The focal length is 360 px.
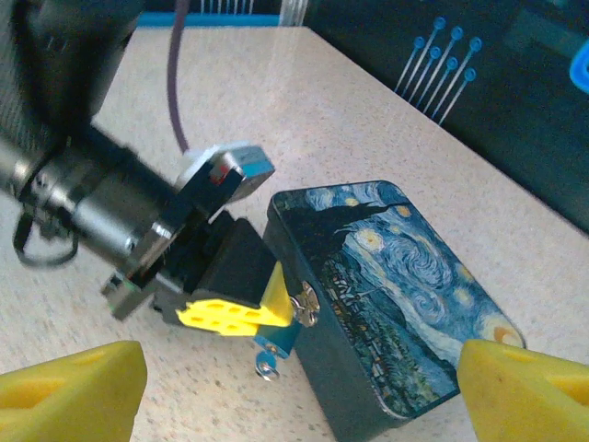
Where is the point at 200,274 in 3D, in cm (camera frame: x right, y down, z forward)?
(-5.1, 2.7, 19.3)

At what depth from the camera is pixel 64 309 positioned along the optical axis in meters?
0.258

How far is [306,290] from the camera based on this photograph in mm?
242

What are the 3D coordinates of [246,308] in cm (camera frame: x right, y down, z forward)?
(-2.8, 4.7, 20.0)

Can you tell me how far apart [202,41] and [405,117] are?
36.4 cm

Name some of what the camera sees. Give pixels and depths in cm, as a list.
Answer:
- tin [386, 276]: 25.3 cm

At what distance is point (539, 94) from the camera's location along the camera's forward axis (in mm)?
502

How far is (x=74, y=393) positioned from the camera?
67 mm

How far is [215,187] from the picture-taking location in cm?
18.9

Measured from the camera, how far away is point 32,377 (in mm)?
73

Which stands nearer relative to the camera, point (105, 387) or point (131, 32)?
point (105, 387)

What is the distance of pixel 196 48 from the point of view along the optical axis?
0.585 metres

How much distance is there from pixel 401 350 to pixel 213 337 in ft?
0.451

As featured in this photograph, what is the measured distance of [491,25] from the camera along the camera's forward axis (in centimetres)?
52.4

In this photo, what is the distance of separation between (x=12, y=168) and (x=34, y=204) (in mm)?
19

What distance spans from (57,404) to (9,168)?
0.468 ft

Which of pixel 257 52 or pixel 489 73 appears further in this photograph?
pixel 257 52

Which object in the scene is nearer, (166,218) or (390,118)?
(166,218)
